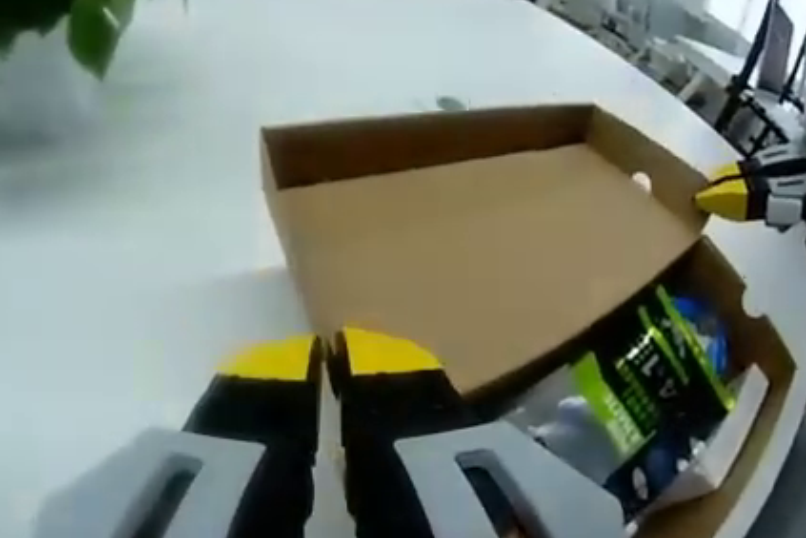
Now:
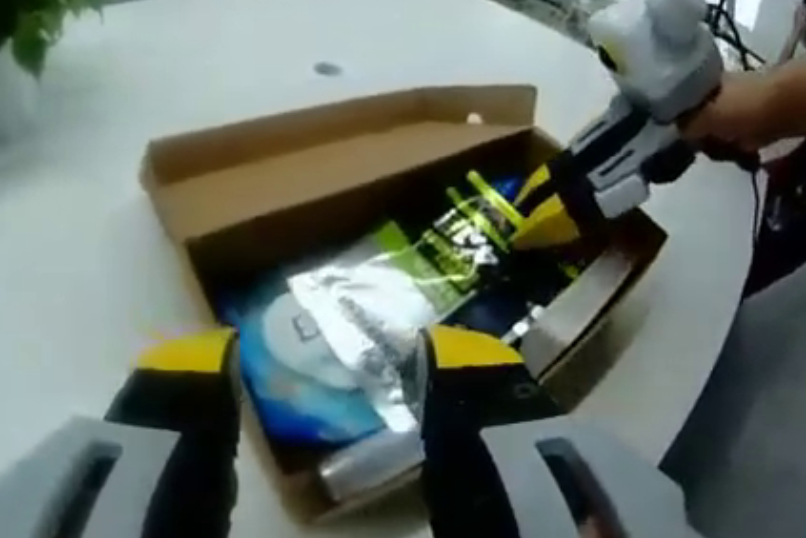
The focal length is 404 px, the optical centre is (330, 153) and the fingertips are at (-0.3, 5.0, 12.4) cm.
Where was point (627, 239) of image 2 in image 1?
[763, 352]
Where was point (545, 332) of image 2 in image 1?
[702, 473]
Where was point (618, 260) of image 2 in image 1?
[758, 381]
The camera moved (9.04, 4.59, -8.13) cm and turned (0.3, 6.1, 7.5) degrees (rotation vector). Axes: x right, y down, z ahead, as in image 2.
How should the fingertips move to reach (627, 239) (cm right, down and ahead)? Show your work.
Same point in image 1: (763, 352)
Lens distortion: too large to triangulate
Estimated depth ≈ 23.9 cm
Right of the camera ≈ 22.4 cm
Down from the camera ≈ 6.4 cm
From the fingertips = (right, down, depth) - fingertips = (22.4, 6.4, 23.9) - (-0.3, 5.0, 12.4) = (22.7, 1.4, 11.5) cm
Between the fingers? no
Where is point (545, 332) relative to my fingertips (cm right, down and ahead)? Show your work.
Same point in image 1: (702, 473)
Lens distortion: too large to triangulate
Estimated depth ≈ 18.9 cm
Right of the camera ≈ 12.2 cm
Down from the camera ≈ 10.1 cm
From the fingertips = (right, down, depth) - fingertips = (12.2, 10.1, 18.9) - (-0.3, 5.0, 12.4) = (12.5, 5.1, 6.5) cm
Between the fingers? no
